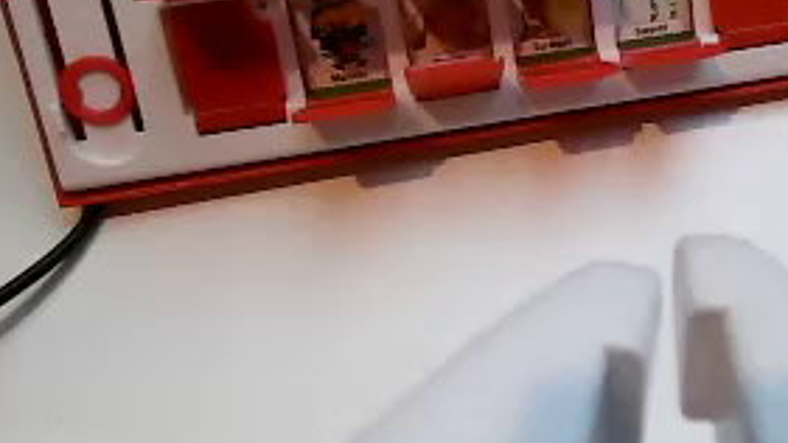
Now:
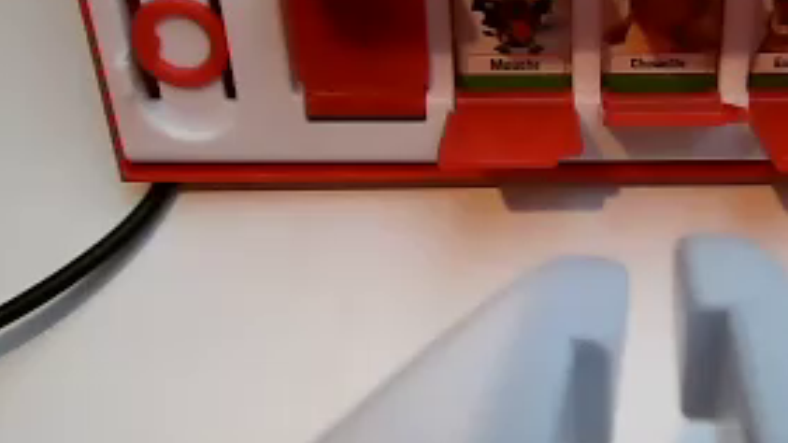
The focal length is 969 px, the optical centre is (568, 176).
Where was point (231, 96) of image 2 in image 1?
[139, 128]
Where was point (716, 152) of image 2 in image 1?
[504, 114]
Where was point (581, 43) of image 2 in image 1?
[392, 48]
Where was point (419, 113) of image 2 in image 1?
[281, 117]
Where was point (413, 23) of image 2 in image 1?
[268, 51]
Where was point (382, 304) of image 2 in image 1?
[274, 268]
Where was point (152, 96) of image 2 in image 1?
[79, 137]
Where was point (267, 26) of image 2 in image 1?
[161, 66]
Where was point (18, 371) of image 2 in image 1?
out of view
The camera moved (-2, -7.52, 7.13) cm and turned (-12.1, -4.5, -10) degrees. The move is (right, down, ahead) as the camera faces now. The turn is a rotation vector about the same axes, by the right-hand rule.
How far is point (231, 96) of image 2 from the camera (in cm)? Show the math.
In image 1: (139, 128)
Lens distortion: small
With the camera's turn undone = (139, 128) rotated by (12.1, 4.5, 10) degrees = (244, -146)
Shift in y = -146 − 96 = -242 px
Pixels from centre = -146 − 176 = -322 px
Depth = (focal length × move down − pixels from centre × move ahead) ÷ shift = (969 × (-7.52) − (-322) × 7.13) ÷ (-242) = (-7286.88 − (-2295.86)) ÷ (-242) = -4991.02 ÷ (-242) = 20.6 cm
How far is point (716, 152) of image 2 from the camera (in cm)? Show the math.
In image 1: (504, 114)
Lens distortion: small
With the camera's turn undone = (504, 114) rotated by (12.1, 4.5, 10) degrees = (610, -100)
Shift in y = -100 − 152 = -252 px
Pixels from centre = -100 − 176 = -276 px
Depth = (focal length × move down − pixels from centre × move ahead) ÷ shift = (969 × (-7.52) − (-276) × 7.13) ÷ (-252) = (-7286.88 − (-1967.88)) ÷ (-252) = -5319 ÷ (-252) = 21.1 cm
